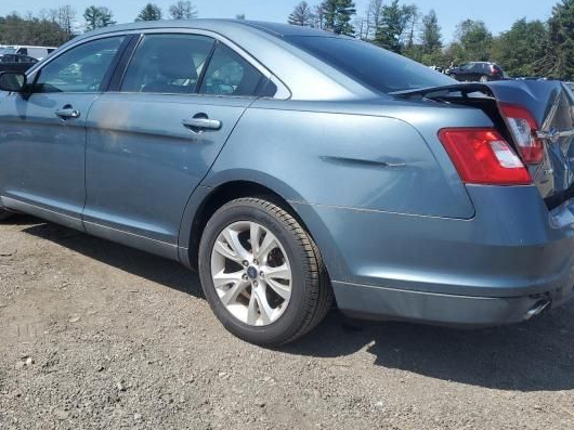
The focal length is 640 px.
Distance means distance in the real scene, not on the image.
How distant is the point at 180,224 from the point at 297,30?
1.30 meters

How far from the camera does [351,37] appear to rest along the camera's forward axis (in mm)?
4146

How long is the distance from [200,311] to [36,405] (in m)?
1.19

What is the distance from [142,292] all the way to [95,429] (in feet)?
4.72

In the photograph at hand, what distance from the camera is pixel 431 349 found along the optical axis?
332 centimetres

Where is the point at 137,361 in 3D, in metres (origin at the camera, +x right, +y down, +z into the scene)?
(-0.71, 0.69, 3.04)

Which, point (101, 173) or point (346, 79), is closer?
point (346, 79)

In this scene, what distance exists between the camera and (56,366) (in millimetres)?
2936

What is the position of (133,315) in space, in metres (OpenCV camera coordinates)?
(-0.85, 0.56, 3.54)

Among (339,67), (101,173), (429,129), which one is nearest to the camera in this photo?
(429,129)

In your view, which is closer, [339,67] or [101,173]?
[339,67]

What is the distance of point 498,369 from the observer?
3127 mm

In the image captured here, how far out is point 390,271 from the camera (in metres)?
2.80

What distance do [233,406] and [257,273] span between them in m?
0.71

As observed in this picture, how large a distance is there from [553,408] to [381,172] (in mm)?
1255

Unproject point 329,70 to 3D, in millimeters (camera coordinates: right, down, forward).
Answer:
(208, -700, 3115)

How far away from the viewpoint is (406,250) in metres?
2.74

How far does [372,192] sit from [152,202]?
1.38 meters

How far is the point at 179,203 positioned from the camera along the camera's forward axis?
3432 millimetres

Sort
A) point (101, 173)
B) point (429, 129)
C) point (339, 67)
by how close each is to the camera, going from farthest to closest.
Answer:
point (101, 173) → point (339, 67) → point (429, 129)

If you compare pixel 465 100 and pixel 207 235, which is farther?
pixel 207 235

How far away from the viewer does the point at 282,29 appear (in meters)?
3.60

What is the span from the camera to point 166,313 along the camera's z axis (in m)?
3.60
